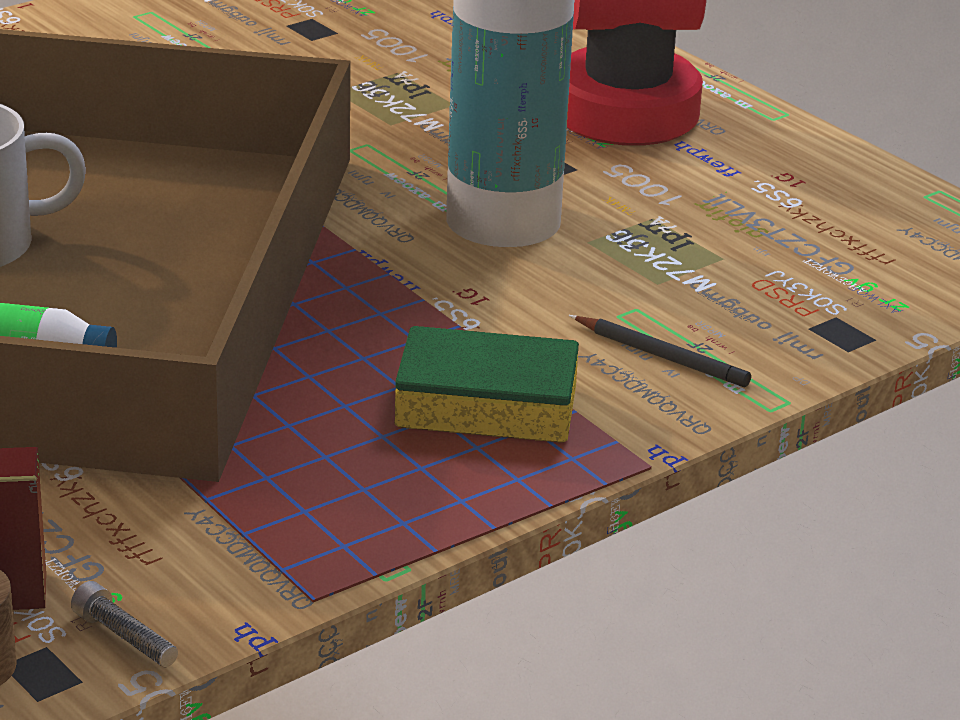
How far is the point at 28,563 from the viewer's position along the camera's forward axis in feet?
3.973

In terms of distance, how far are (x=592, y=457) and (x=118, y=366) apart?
10.62 inches

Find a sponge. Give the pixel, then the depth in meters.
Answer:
(486, 384), 1.364 meters

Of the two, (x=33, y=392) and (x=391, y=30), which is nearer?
(x=33, y=392)

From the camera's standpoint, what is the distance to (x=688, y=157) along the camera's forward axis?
5.560ft

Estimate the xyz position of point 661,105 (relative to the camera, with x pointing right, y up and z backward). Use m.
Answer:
(0.127, 0.178, -1.692)

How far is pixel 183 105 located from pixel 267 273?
0.287 metres

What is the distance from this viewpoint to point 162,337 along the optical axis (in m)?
1.450

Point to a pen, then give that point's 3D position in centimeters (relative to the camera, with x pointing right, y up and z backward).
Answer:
(666, 350), at (11.2, 0.6, -145.3)

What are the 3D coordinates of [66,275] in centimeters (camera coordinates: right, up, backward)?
(-25.8, 5.3, -151.0)

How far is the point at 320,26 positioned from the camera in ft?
6.120

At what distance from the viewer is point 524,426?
1368 mm

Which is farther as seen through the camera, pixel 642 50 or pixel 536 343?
pixel 642 50

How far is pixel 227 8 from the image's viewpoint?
1.888m

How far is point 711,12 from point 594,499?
2714 millimetres

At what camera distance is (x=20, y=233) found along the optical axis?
152.2cm

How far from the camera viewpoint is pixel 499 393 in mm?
1359

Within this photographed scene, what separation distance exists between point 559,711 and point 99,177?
0.980 m
